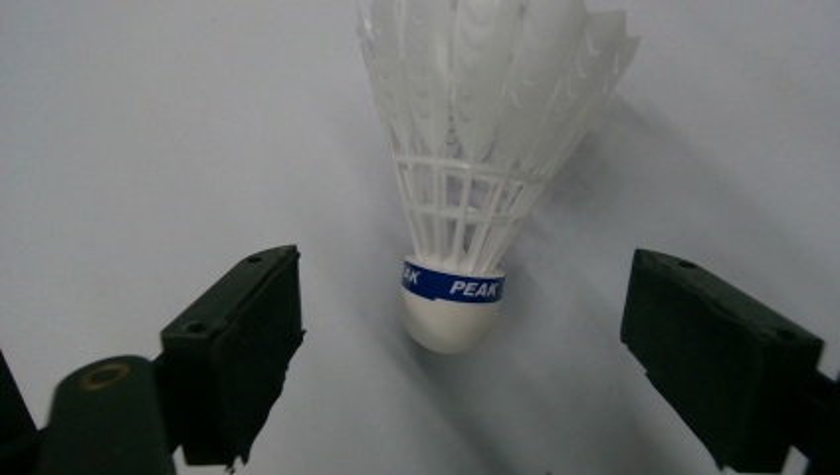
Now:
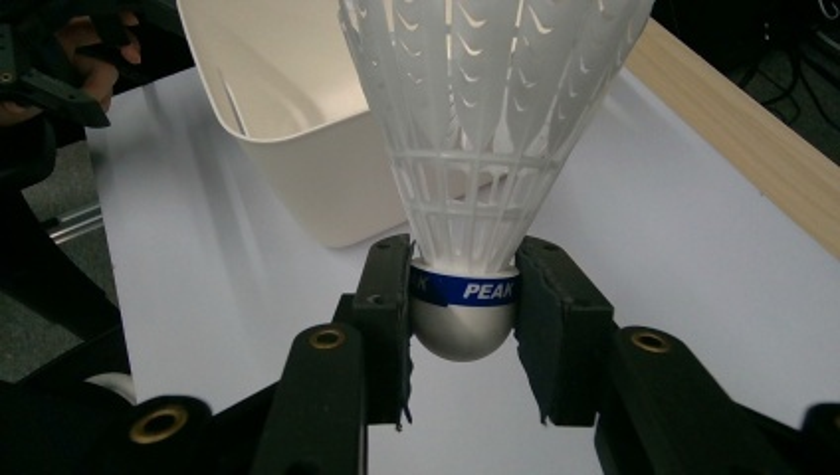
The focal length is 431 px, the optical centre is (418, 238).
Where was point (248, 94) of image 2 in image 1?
out of view
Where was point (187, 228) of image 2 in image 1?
out of view
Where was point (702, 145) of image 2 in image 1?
out of view
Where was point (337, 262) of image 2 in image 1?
out of view
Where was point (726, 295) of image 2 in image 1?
out of view
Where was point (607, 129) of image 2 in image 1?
out of view
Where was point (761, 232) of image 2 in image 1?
out of view
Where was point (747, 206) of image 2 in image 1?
out of view
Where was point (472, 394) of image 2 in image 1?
out of view
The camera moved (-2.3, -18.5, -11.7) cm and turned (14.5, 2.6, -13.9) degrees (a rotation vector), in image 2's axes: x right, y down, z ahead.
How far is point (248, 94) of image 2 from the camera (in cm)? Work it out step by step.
Same point in image 1: out of view, so can't triangulate
Estimated depth ≈ 35.0 cm
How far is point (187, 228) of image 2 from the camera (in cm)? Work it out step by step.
Same point in image 1: out of view, so can't triangulate
Estimated depth ≈ 37.0 cm
